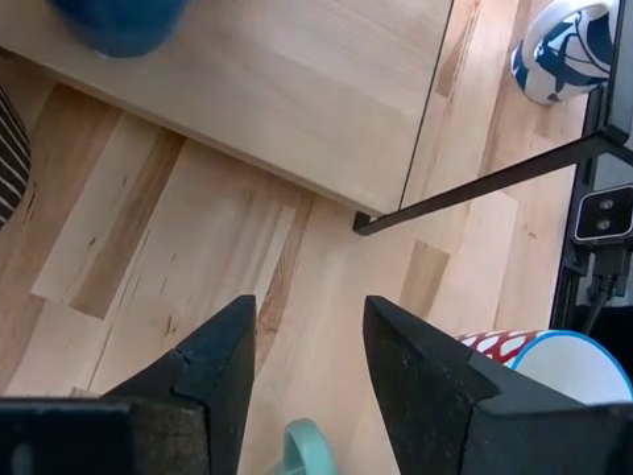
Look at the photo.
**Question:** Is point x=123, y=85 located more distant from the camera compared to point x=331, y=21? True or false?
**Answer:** False.

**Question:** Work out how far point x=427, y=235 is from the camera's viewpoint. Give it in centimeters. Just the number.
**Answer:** 33.5

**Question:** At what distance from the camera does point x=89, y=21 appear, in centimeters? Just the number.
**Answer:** 19.1

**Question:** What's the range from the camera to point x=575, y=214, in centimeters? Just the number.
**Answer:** 38.1

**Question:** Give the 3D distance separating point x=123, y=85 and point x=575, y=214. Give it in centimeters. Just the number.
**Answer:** 36.6

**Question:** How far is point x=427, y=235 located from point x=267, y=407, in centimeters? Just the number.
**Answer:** 17.3

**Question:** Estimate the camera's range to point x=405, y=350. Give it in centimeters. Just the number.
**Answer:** 8.2

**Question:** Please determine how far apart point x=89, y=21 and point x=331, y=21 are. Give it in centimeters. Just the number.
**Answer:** 15.5

